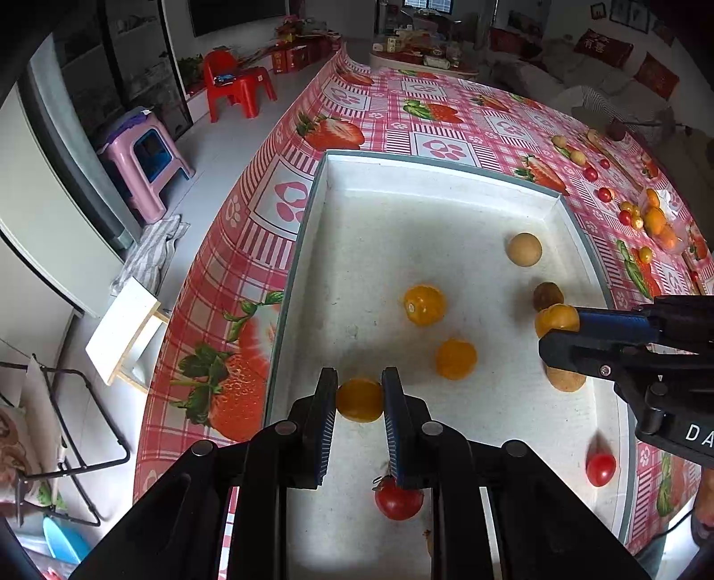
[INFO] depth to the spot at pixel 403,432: 0.08 metres
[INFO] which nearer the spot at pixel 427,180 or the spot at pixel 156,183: the spot at pixel 427,180
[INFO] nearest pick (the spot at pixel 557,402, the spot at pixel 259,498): the spot at pixel 259,498
